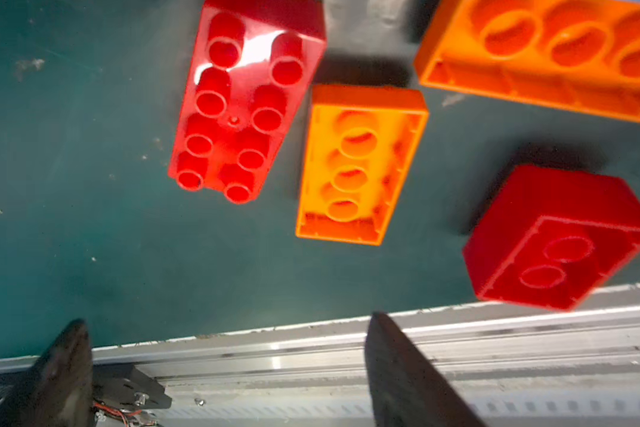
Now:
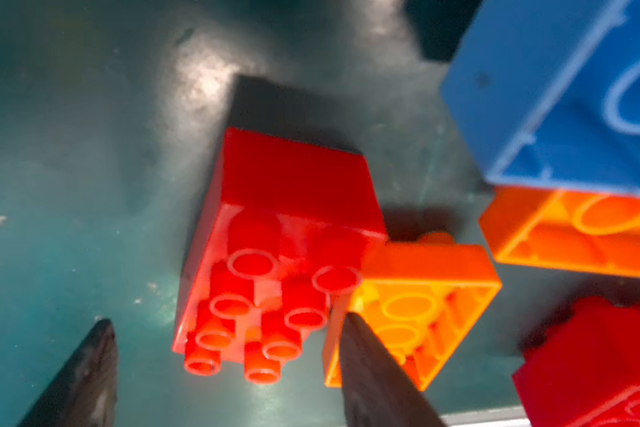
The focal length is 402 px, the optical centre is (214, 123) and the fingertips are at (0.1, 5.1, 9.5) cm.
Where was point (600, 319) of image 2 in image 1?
[529, 179]
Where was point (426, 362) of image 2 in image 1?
[380, 213]
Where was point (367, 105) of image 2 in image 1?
out of view
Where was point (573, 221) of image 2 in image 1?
[478, 45]
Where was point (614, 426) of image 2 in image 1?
[537, 275]
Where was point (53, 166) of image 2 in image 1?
[81, 8]
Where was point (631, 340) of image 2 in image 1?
[548, 187]
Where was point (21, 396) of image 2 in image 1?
[43, 265]
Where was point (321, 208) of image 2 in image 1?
[279, 19]
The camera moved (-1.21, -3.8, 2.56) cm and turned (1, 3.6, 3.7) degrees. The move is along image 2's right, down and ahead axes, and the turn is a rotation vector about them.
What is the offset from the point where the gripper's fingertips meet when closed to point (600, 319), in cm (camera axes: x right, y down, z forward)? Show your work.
Same point in image 1: (529, 179)
Lens distortion: small
Without the rotation = (529, 179) rotated by (-1, -3.6, -3.7) degrees = (494, 165)
Disparity in y = 165 − 319 = -154 px
Pixels from centre = 165 − 123 = 42 px
Depth = (focal length × move down − pixels from centre × move ahead) ÷ disparity = (402 × (-3.8) − 42 × 2.56) ÷ (-154) = (-1527.6 − 107.52) ÷ (-154) = -1635.12 ÷ (-154) = 10.6 cm
Right of the camera ≈ 10.2 cm
Down from the camera ≈ 4.9 cm
From the fingertips = (right, down, depth) − fingertips = (10.2, 4.9, 10.6) − (0.1, 5.1, 9.5) = (10.1, -0.2, 1.1) cm
If I closed now, would that point be between the fingertips? no
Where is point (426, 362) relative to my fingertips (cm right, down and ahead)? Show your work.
Same point in image 1: (380, 213)
Lens distortion: small
Without the rotation = (380, 213) rotated by (-1, -3.6, -3.7) degrees = (357, 208)
Disparity in y = 208 − 362 = -154 px
Pixels from centre = 208 − 123 = 85 px
Depth = (focal length × move down − pixels from centre × move ahead) ÷ disparity = (402 × (-3.8) − 85 × 2.56) ÷ (-154) = (-1527.6 − 217.6) ÷ (-154) = -1745.2 ÷ (-154) = 11.3 cm
Right of the camera ≈ 5.9 cm
Down from the camera ≈ 6.2 cm
From the fingertips = (right, down, depth) − fingertips = (5.9, 6.2, 11.3) − (0.1, 5.1, 9.5) = (5.8, 1.1, 1.8) cm
If I closed now, would that point be between the fingertips? no
